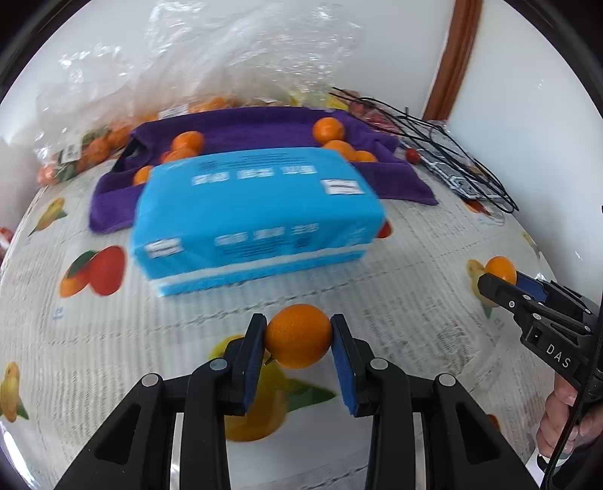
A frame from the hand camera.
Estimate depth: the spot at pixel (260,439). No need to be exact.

0.09 m

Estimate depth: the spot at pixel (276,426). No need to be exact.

0.10 m

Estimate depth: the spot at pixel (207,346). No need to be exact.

0.13 m

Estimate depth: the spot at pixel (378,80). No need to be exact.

0.42 m

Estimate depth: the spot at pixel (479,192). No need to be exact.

0.28 m

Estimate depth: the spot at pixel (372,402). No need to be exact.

0.06 m

